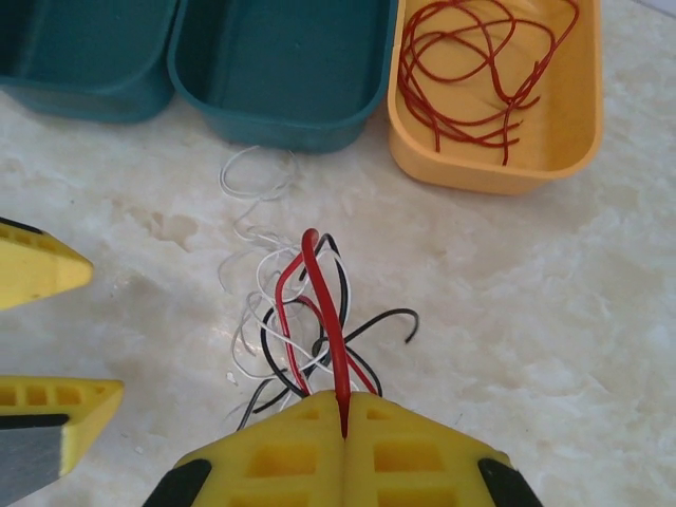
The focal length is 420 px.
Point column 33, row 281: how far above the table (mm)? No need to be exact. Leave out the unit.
82
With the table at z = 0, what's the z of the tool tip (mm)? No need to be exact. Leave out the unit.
232
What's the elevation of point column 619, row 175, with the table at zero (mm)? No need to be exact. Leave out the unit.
0
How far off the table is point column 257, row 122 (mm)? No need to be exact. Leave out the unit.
64
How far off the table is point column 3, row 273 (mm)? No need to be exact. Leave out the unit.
94
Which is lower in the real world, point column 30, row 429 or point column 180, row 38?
point column 180, row 38
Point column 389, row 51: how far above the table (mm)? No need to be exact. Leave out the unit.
66
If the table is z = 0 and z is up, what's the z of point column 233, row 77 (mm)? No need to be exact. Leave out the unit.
0
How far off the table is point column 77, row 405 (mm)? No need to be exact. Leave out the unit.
142
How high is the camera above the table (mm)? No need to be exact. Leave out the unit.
331
